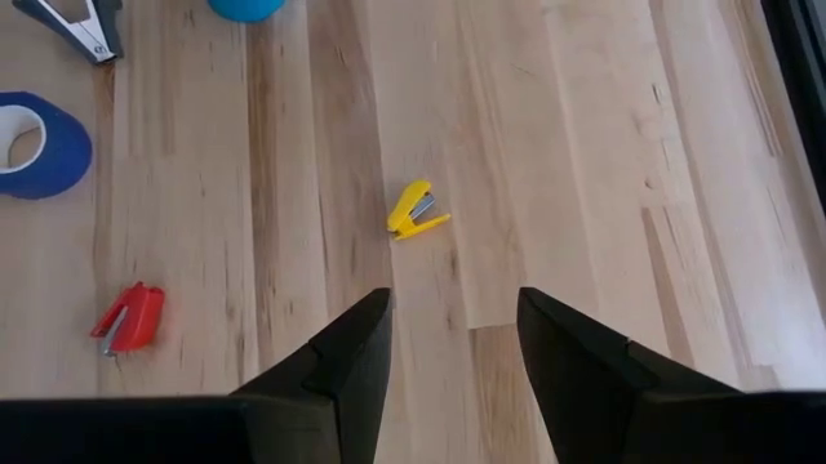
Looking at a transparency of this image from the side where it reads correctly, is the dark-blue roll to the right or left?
Left
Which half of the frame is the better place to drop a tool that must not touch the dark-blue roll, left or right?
Right
